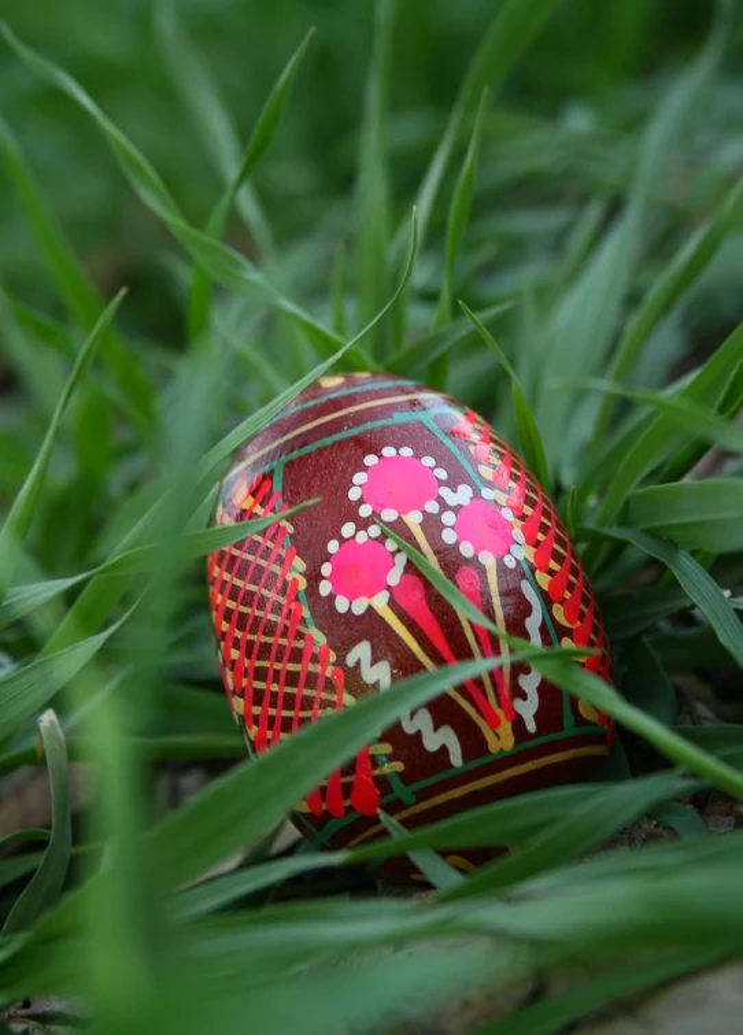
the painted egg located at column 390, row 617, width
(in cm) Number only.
4.1
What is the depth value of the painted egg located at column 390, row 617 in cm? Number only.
18.2
